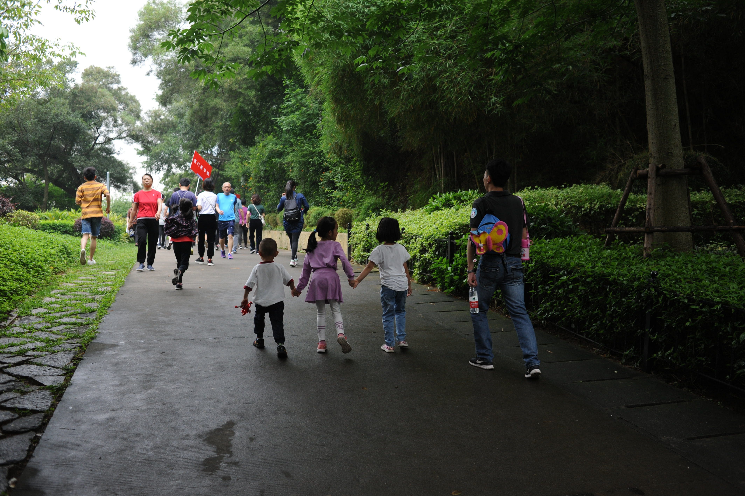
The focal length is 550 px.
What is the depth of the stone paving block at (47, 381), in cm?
387.9
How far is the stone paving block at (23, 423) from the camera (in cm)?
313.3
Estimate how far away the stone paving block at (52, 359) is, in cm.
431.2
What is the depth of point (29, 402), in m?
3.455
